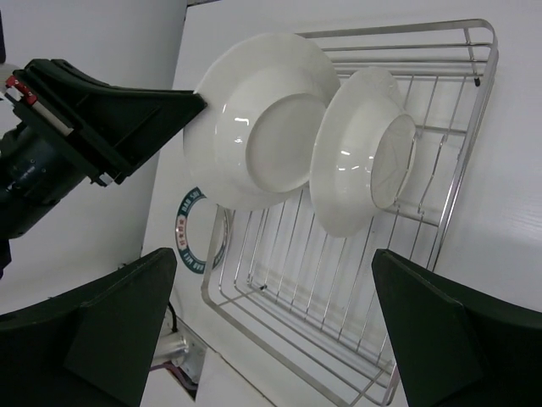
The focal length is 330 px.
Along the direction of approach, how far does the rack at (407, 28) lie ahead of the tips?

About 28.8 centimetres

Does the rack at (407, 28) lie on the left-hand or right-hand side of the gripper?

Right

